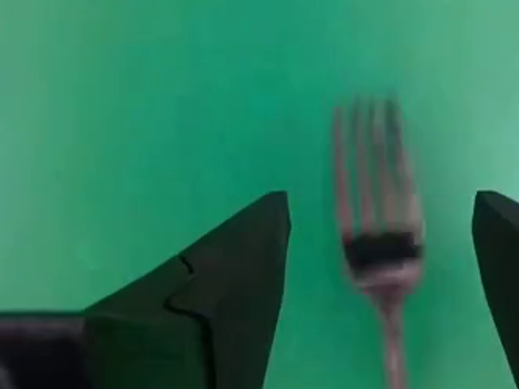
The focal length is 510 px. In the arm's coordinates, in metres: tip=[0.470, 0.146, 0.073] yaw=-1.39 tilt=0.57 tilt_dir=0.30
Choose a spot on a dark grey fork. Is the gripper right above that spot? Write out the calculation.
Dark grey fork: pixel (377, 220)
Going straight down, the gripper lands at: (372, 221)
Error right in the image ≈ 0.002 m
Error up in the image ≈ 0.001 m
Image right, in the arm's axes = (cos(yaw), sin(yaw)) = (cos(-1.39), sin(-1.39)) = (0.180, -0.984)
Image up, in the arm's axes = (-sin(yaw), cos(yaw)) = (0.984, 0.180)
Move = error right × image right + error up × image up = 0.002 × (0.180, -0.984) + 0.001 × (0.984, 0.180) = (0.001, -0.002) m
Target = tip + move = (0.470, 0.146) + (0.001, -0.002) = (0.471, 0.144) m
Length of the move = √(0.001² + (-0.002)²) = 0.002 m
Lined up (within 0.02 m)? 0.002 < 0.02, so yes
